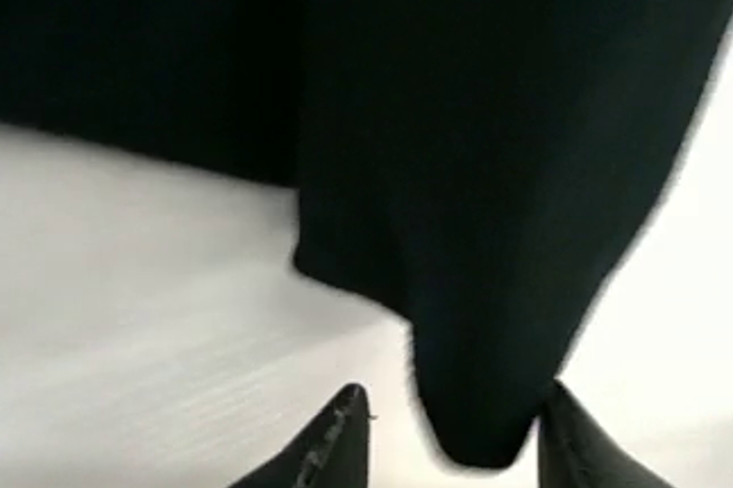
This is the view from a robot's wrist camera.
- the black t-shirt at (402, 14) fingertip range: 2.5in
